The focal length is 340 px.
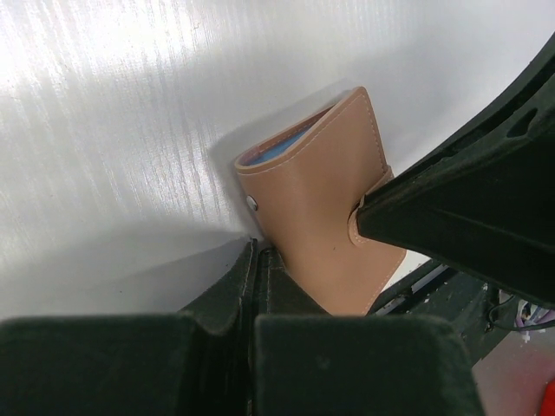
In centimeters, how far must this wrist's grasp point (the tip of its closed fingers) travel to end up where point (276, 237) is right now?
1.5

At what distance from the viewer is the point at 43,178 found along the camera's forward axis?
0.334 feet

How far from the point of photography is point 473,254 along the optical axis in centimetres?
12.9

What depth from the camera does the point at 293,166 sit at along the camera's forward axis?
4.98 inches

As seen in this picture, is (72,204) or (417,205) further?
(417,205)

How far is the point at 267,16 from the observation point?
130mm

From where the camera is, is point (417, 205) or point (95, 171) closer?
point (95, 171)

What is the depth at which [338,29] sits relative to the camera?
0.150 metres

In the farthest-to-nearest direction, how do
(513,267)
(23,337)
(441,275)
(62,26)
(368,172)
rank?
(441,275) → (368,172) → (513,267) → (62,26) → (23,337)

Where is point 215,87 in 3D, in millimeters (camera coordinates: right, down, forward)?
(-24, -46, 125)

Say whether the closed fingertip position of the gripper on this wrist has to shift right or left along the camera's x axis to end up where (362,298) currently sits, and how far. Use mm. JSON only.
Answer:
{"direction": "right", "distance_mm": 48}

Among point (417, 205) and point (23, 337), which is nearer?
point (23, 337)

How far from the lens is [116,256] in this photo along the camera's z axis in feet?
0.390

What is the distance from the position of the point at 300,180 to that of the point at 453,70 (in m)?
0.142

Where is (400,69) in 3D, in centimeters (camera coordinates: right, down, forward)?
(6.3, -7.5, 17.8)

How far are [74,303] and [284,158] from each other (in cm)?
8.8

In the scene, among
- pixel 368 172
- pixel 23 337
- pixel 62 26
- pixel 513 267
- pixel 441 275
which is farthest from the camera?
pixel 441 275

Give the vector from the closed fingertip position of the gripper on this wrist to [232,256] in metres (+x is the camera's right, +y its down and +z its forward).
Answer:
(-0.014, 0.000, -0.003)

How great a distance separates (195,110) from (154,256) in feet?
0.183

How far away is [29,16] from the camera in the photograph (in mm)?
92

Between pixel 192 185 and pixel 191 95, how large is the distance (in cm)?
3.2

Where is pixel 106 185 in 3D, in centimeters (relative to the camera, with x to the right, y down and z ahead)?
(-5.8, -0.9, 11.2)

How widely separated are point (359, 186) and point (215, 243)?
0.069 metres

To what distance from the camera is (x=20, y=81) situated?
0.308 ft

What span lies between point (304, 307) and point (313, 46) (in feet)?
0.372

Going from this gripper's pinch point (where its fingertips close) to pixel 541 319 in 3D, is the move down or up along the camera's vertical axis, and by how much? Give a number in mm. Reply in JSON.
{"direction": "down", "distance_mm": 107}

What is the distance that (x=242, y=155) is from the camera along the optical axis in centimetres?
13.4
